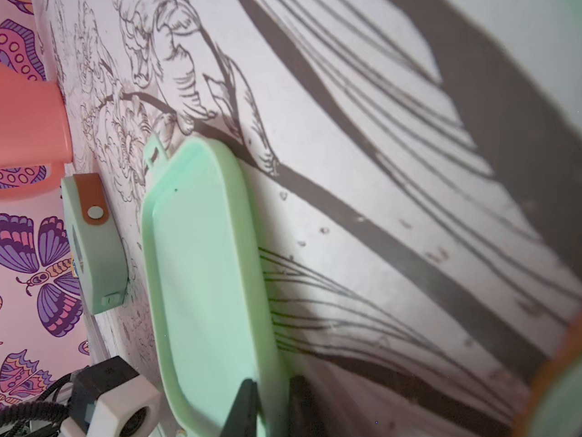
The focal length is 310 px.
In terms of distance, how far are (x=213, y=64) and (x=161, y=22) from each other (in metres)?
0.04

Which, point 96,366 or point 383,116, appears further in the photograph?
point 96,366

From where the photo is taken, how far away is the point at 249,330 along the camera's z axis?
3.51 inches

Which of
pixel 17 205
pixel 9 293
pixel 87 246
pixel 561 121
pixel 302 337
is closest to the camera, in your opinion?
pixel 561 121

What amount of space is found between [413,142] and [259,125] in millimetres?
46

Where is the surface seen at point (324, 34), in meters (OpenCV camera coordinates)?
(0.007, -0.037, 0.067)

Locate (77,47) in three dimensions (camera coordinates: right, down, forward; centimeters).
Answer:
(-17.8, -13.2, 24.6)

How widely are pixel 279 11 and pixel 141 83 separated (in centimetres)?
10.8

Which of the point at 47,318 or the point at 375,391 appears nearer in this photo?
the point at 375,391

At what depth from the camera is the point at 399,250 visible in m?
0.06

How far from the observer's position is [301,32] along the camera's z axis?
0.07m

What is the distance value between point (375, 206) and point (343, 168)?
1.1cm

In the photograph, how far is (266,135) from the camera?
0.09 metres

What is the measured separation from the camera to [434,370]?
2.41 inches

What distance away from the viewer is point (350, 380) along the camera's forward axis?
0.260 feet

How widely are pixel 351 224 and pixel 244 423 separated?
52 mm

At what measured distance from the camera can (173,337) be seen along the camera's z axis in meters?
0.17

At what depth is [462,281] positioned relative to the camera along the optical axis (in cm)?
5.5

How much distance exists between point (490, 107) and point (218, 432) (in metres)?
0.15

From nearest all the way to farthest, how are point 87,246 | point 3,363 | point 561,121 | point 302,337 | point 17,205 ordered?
point 561,121
point 302,337
point 87,246
point 17,205
point 3,363

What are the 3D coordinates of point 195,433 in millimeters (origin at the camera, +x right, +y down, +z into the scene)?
(-45, 94, 140)

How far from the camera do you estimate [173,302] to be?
0.17m
